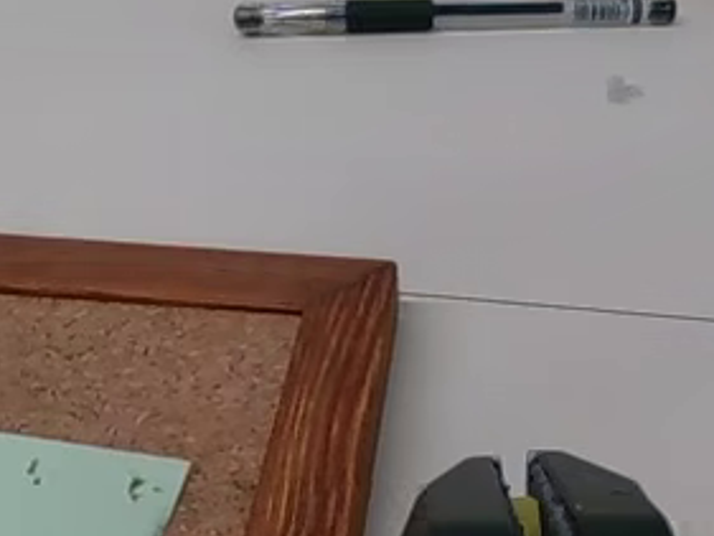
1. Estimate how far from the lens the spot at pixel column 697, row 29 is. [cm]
34.8 centimeters
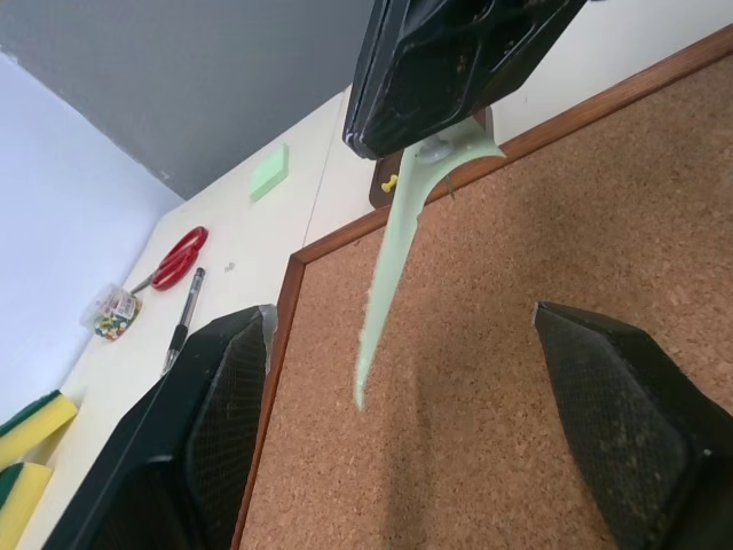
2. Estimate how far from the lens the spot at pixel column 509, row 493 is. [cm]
13.9 centimeters
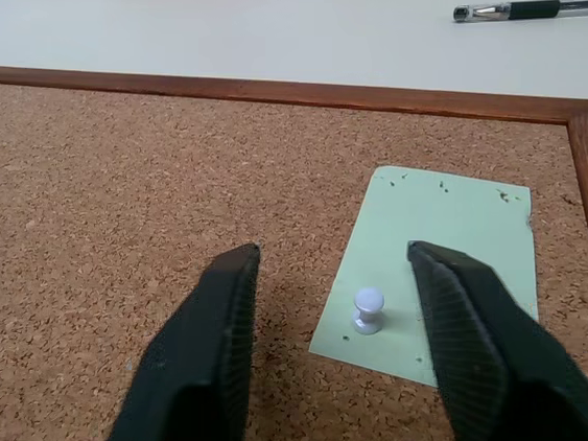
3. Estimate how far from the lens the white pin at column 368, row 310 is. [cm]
9.2 centimeters
